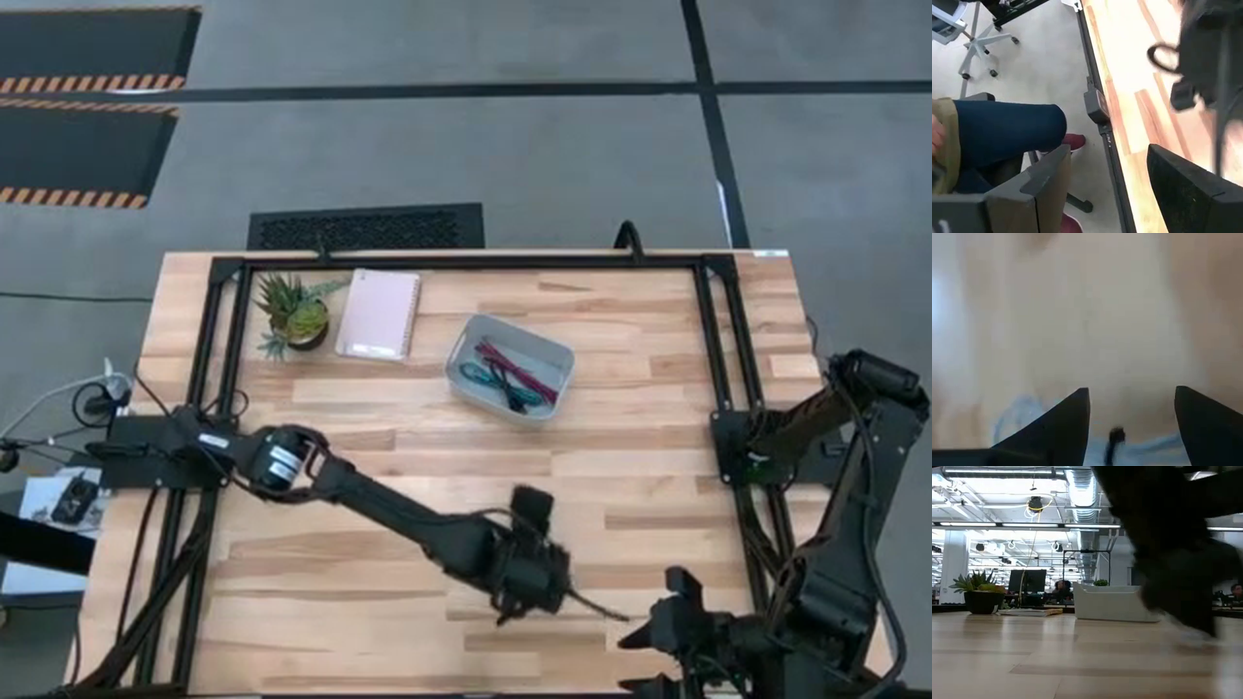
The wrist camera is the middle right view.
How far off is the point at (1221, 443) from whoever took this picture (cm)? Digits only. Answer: 6.7
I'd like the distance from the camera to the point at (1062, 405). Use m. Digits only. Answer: 0.086
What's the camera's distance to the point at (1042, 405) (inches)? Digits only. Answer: 5.7
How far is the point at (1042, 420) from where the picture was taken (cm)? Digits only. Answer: 7.5
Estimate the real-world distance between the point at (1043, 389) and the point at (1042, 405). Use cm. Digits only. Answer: 0.9
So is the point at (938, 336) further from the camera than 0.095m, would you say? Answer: Yes
